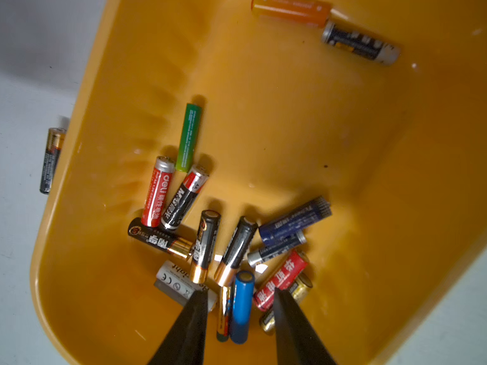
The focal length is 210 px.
**Question:** Compute the distance from the fingertips to the black-and-copper battery at (55, 137). In centimeters, please.
**Answer:** Approx. 16.3 cm

**Question:** In which direction and by how much should the end effector translate sideways to align with the Duracell battery at (247, 226)? In centimeters, please.
**Answer:** Right: 0.6 cm

**Question:** How far away is the green battery at (192, 109) from the hand's fingertips? In centimeters, please.
**Answer:** Approx. 10.5 cm

